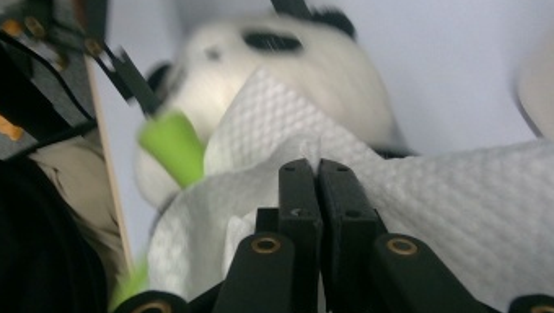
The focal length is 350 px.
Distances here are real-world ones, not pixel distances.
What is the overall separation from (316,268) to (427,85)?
0.689 ft

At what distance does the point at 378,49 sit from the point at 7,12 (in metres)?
1.506

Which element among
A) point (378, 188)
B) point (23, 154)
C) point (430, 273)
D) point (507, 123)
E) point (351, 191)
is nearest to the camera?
point (430, 273)

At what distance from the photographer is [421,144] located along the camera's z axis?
0.236m

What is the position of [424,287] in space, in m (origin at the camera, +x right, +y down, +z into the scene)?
(0.024, 0.022, 0.058)

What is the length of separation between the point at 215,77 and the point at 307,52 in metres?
0.043

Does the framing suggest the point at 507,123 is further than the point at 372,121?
Yes

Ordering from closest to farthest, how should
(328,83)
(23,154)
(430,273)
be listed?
(430,273)
(328,83)
(23,154)

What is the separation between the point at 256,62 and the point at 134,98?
6.5cm

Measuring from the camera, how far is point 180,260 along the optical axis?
0.302 ft

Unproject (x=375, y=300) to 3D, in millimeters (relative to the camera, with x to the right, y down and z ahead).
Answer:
(20, 30, 72)

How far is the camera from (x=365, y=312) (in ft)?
0.254

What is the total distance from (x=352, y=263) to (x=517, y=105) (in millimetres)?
222

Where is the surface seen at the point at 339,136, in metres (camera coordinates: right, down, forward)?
(0.021, -0.007, 0.119)

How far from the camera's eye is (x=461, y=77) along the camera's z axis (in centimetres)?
24.7

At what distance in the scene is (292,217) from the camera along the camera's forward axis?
2.98 inches

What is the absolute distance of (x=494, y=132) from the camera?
0.232 metres

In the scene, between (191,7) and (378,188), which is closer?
(378,188)

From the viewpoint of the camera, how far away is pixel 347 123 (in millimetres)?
145

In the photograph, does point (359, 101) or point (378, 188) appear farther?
point (359, 101)

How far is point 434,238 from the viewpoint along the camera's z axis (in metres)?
0.096

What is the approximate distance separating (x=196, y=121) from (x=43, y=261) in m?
0.258

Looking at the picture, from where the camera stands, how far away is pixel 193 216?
0.321ft
